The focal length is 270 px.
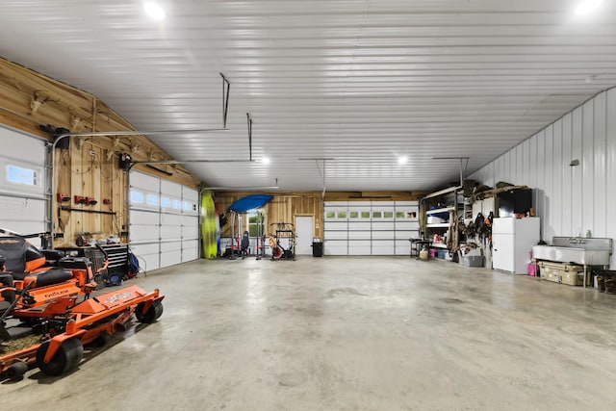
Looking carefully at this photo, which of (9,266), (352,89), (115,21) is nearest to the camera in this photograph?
(9,266)

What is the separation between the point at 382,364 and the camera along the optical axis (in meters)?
2.37

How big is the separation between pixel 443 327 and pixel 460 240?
26.0 ft

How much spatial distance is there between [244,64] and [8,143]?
12.7 feet

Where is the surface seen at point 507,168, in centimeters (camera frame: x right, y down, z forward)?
(621, -114, 845)

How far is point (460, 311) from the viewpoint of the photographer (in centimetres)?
394

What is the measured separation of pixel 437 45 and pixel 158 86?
5.14m

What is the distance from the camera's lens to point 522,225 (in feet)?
23.8

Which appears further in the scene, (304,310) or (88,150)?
(88,150)

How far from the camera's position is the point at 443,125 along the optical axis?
6.98 metres

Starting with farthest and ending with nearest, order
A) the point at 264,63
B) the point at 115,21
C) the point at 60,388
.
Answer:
the point at 264,63, the point at 115,21, the point at 60,388

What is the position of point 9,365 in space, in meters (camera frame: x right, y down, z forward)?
(-2.40, 1.28, 2.18)

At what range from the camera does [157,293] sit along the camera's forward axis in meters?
3.47

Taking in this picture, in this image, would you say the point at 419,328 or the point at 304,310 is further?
the point at 304,310

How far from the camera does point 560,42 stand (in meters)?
4.21

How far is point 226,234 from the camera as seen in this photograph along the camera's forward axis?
12.7m

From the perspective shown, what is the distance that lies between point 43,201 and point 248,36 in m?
4.47

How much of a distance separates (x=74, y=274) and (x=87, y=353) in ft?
3.34

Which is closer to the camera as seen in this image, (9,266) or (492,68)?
(9,266)

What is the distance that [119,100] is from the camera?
232 inches

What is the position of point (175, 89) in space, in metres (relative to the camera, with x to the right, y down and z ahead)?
(-2.67, -2.35, 5.49)

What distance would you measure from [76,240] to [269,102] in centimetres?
471

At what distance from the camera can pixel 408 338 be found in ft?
9.62
